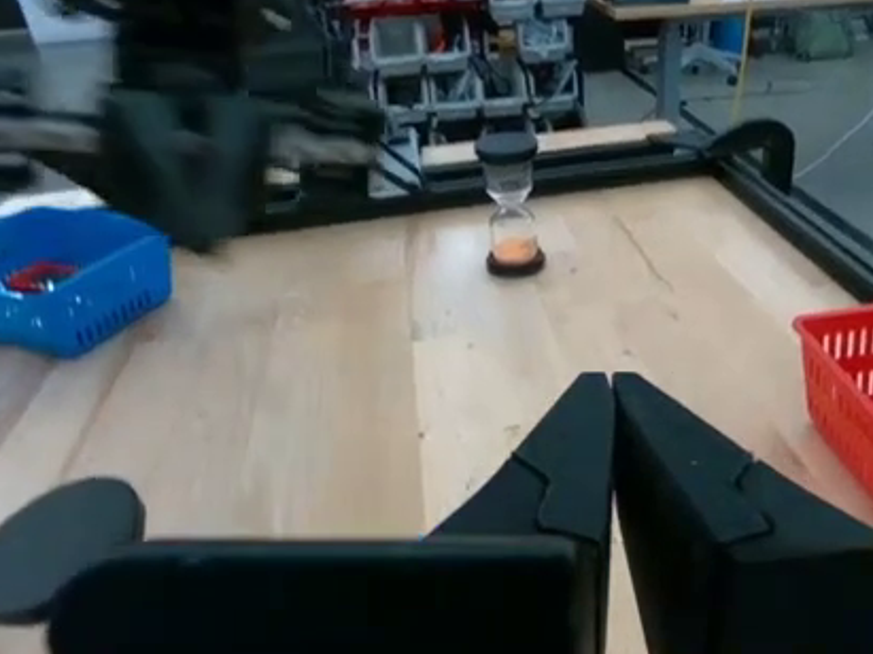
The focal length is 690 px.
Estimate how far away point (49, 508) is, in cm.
21.2
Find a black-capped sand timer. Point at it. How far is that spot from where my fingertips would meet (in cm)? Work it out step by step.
Where the fingertips would meet: at (607, 399), depth ~ 10.9 cm
Black-capped sand timer: at (506, 149), depth ~ 48.6 cm
Ahead = object depth - fingertip depth = 48.6 - 10.9 = 37.7 cm
Right of the fingertips ~ -3.4 cm
Down from the fingertips ~ -11.2 cm
Straight-line distance = sqrt(ahead**2 + right**2 + down**2) = sqrt(37.7**2 + (-3.4)**2 + (-11.2)**2) = 39.5 cm
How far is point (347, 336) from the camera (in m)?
0.468
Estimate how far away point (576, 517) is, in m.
0.062
